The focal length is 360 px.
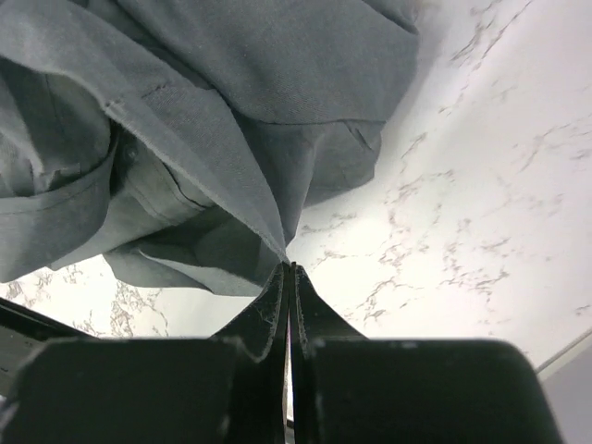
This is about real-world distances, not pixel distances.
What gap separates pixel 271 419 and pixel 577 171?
0.839 feet

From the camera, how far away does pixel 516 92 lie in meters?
0.21

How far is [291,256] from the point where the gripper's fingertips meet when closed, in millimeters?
133

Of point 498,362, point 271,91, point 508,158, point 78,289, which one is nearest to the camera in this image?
point 498,362

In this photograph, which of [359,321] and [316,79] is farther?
[359,321]

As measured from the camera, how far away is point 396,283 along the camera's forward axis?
0.28 meters

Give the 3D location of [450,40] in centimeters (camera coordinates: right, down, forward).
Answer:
(8.8, -10.3, 20.1)

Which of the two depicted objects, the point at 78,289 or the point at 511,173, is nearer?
the point at 511,173

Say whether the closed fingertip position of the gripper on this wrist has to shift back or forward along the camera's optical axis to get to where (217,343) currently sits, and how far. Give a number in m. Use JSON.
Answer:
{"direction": "back", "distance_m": 0.115}

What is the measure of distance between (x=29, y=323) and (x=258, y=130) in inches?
13.02

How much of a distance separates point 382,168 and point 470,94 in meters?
0.07

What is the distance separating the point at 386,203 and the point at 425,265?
0.06 m

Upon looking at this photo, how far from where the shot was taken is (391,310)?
0.29 meters

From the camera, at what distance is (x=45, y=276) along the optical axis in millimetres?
323

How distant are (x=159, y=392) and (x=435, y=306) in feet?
0.95

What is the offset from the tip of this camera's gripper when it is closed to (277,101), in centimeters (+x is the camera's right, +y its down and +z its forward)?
(-0.7, -8.2, 3.4)

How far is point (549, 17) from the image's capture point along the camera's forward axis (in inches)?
7.52

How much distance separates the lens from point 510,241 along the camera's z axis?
0.25 m

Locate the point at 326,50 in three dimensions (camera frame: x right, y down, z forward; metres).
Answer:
(0.016, -0.085, 0.177)

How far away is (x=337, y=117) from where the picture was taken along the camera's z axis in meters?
0.19

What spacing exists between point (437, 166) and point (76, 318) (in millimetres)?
347

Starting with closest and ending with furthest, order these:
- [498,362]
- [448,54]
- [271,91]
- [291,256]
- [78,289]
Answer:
[498,362] → [271,91] → [448,54] → [291,256] → [78,289]

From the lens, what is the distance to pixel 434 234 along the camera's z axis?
10.18 inches

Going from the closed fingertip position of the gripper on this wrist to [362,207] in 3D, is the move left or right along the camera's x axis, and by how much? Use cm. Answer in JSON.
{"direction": "right", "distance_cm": 5.0}

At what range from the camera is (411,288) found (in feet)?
0.93

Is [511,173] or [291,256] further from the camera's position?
[291,256]

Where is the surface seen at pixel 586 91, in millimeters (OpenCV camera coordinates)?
(168, -75, 205)
